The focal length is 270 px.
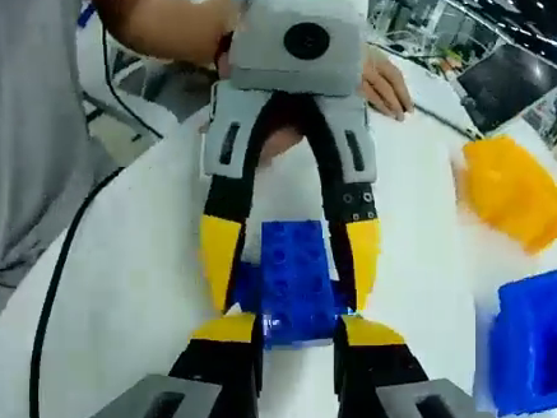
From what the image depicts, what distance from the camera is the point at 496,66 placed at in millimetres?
439

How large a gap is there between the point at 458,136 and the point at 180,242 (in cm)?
47.2

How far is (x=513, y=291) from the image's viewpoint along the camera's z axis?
15.1 cm

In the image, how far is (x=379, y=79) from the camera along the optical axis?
0.321 m

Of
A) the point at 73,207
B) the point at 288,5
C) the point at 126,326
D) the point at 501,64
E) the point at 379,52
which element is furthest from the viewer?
the point at 501,64

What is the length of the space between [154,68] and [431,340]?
2.165 ft

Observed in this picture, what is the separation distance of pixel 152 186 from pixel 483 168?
347 millimetres

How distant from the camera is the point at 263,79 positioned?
13.1cm

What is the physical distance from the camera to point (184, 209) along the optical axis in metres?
0.178

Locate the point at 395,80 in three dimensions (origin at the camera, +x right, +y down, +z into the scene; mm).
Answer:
(164, -180, 323)

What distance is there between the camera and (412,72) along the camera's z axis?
555 mm

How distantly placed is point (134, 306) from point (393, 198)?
227 millimetres

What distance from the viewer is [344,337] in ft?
0.310

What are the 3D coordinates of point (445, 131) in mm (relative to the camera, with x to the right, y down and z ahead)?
(288, -130, 387)

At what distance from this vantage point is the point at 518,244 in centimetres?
25.0

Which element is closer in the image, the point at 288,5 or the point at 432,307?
the point at 288,5

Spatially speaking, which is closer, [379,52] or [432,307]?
[432,307]

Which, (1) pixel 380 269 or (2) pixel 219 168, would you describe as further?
(1) pixel 380 269

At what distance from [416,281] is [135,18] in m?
0.398

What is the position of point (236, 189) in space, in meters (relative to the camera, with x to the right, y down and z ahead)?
(-0.021, -0.010, 0.134)

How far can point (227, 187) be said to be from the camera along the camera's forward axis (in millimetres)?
133

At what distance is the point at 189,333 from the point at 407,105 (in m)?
0.384

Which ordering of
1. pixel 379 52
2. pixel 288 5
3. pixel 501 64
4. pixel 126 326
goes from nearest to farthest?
pixel 288 5 < pixel 126 326 < pixel 379 52 < pixel 501 64
